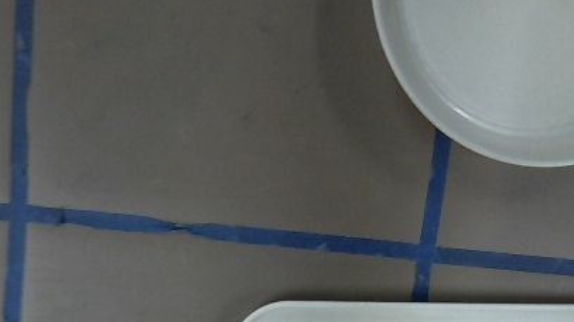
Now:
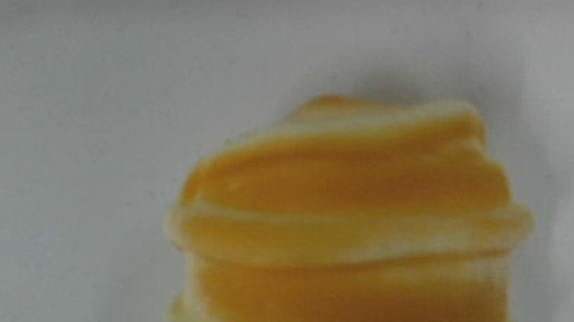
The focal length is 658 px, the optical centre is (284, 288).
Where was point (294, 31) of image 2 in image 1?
out of view
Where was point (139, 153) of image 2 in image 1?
out of view
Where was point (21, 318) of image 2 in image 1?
out of view
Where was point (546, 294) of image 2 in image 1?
out of view
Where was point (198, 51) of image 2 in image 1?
out of view
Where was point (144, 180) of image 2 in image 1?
out of view
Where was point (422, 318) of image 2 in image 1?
out of view
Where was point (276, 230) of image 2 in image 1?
out of view
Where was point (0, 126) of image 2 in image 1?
out of view
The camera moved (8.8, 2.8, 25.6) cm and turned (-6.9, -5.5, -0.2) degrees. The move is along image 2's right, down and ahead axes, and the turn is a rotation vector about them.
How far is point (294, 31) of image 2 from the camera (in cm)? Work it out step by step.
Same point in image 1: out of view, so can't triangulate
Depth ≈ 12.8 cm
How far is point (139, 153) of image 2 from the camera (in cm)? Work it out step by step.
Same point in image 1: out of view, so can't triangulate
Depth ≈ 13.7 cm
